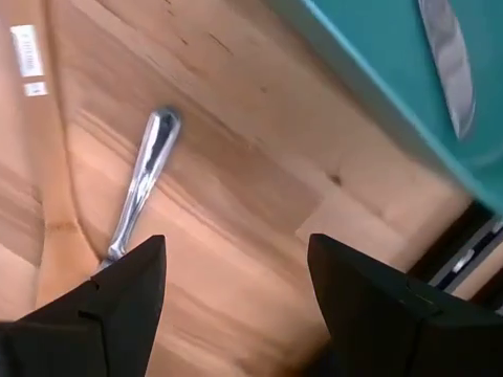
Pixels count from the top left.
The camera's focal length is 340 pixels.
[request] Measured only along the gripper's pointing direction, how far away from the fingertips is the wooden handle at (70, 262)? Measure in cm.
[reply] Approximately 11.7cm
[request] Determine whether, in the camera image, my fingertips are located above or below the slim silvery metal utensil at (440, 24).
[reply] Below
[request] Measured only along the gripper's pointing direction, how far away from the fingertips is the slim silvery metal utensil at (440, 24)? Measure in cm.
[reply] Approximately 13.6cm
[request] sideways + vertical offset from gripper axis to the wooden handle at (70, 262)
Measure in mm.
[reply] 114mm to the left and 82mm down
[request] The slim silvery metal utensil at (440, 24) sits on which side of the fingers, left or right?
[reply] Right
